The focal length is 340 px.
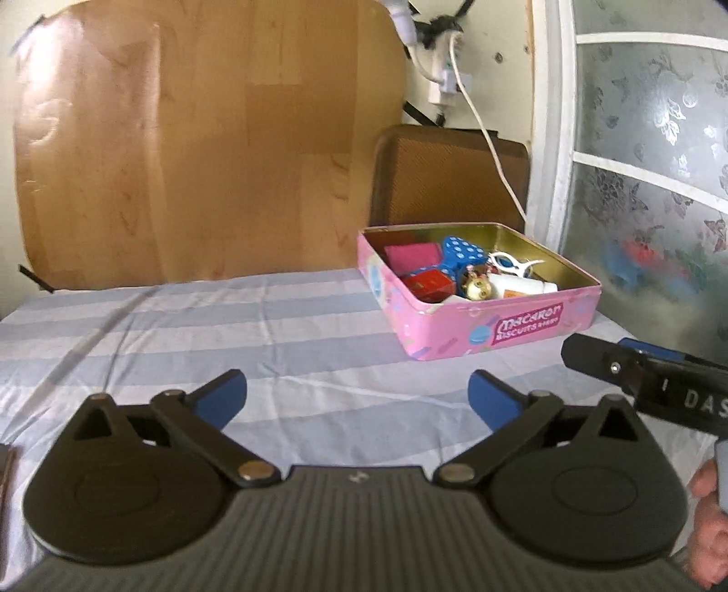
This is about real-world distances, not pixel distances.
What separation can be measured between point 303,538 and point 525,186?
30.82 inches

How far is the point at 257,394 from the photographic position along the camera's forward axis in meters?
0.32

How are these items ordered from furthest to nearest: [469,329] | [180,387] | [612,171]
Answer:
[612,171] > [469,329] > [180,387]

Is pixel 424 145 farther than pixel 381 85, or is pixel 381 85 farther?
pixel 424 145

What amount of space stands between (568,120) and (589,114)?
0.06 metres

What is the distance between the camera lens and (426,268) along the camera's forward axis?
1.739ft

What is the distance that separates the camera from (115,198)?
45.9cm

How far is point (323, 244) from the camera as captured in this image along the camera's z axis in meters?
0.62

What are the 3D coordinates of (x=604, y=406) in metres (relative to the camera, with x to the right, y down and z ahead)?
(0.071, 0.032, 0.073)

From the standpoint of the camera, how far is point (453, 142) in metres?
0.57

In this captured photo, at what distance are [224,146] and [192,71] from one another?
0.475 ft

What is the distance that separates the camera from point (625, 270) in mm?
511

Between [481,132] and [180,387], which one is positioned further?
[481,132]

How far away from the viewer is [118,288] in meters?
0.53

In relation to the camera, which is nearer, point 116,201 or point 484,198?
point 116,201

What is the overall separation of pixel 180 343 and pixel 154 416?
0.35 meters

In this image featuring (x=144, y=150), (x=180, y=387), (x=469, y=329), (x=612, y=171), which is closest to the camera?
(x=180, y=387)

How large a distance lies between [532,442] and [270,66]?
0.57 meters

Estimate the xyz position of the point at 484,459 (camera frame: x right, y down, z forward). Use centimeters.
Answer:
(2.8, 3.6, 6.3)

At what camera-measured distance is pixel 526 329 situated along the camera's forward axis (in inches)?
14.98

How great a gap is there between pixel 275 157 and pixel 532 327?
462 mm

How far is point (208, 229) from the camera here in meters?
0.54

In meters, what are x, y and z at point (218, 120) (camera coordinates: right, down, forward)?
(-0.219, -0.275, 0.456)
